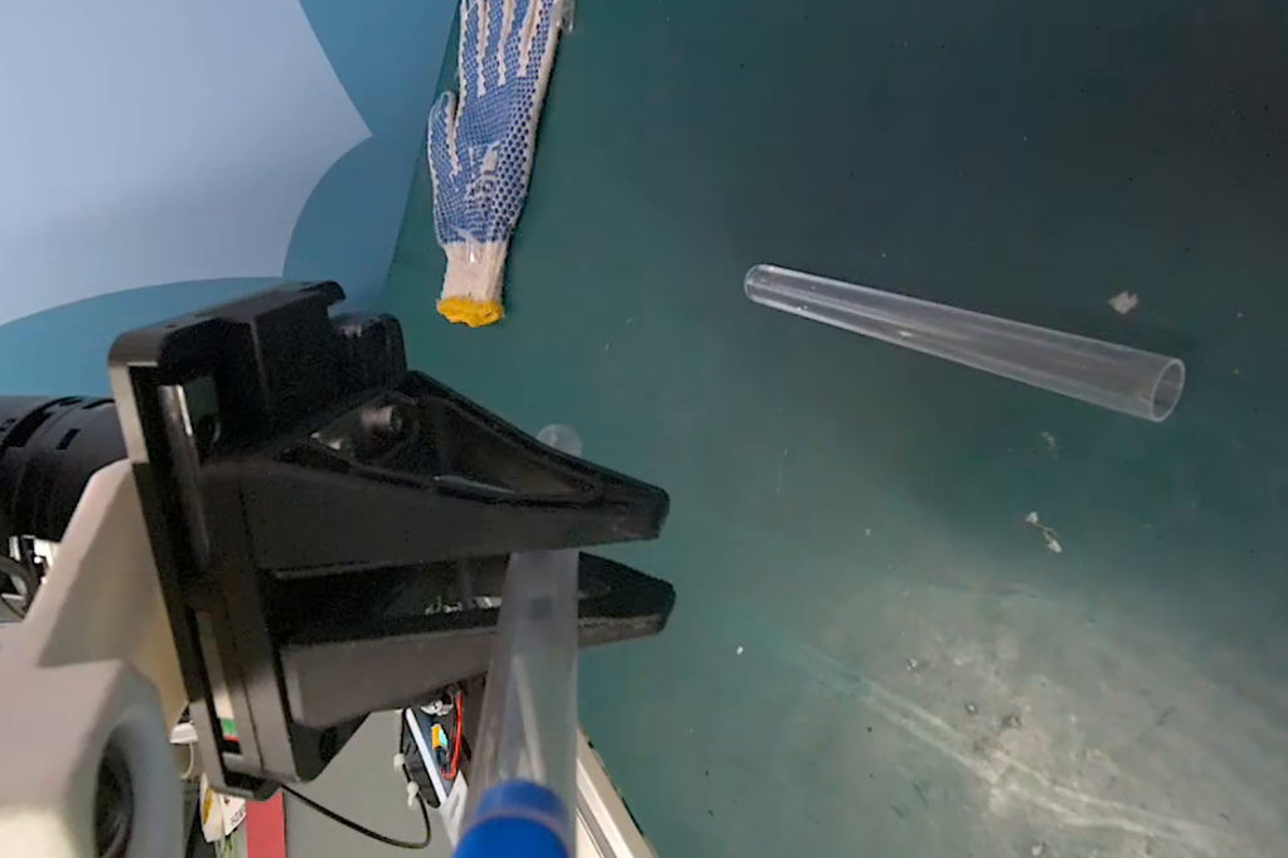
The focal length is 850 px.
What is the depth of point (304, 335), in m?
0.186
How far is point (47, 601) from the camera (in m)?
0.134
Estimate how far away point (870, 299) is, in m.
0.284
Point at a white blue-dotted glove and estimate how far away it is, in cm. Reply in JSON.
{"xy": [483, 124], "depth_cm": 52.8}
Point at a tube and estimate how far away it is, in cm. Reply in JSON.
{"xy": [1131, 381], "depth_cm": 21.8}
